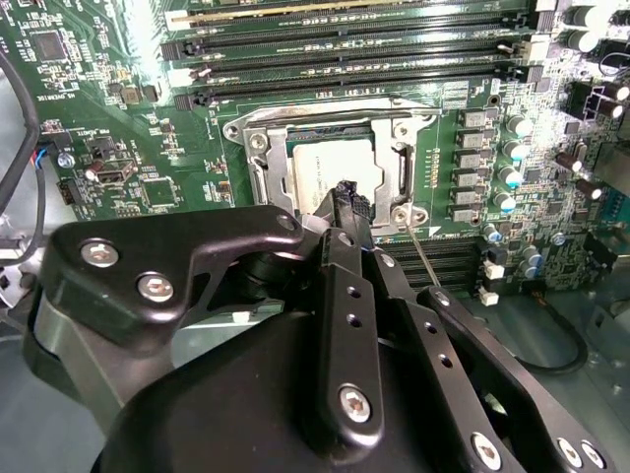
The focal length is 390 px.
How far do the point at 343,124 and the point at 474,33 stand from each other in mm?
68

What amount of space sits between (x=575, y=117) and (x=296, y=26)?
137mm

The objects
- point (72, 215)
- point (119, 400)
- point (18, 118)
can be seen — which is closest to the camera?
point (119, 400)

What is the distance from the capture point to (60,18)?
16.4 centimetres

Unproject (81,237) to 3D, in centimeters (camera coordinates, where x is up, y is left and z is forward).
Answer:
(-0.1, 4.4, 7.2)

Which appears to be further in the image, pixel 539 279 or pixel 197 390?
pixel 539 279

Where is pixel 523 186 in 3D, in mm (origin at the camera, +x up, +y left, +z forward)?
(26, -112, 208)

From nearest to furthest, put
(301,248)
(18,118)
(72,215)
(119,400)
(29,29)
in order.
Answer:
(119,400) < (301,248) < (29,29) < (18,118) < (72,215)

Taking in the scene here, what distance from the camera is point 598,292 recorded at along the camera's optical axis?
0.24m

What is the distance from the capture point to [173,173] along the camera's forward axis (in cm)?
20.2

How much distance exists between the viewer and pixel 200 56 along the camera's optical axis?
168mm

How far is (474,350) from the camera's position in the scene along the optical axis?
0.10m

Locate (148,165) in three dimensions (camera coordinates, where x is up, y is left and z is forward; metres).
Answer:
(0.036, 0.085, 0.199)

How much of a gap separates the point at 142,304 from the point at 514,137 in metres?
0.19

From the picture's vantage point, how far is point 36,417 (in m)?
0.20

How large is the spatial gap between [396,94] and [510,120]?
0.192 ft

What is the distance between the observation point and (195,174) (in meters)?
0.20

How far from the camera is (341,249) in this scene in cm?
11.5

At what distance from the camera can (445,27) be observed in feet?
0.54

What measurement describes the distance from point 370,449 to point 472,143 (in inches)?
6.47

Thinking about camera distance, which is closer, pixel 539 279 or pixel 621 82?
pixel 621 82

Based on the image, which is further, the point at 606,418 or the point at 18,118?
the point at 18,118

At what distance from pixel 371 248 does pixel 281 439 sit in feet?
0.27
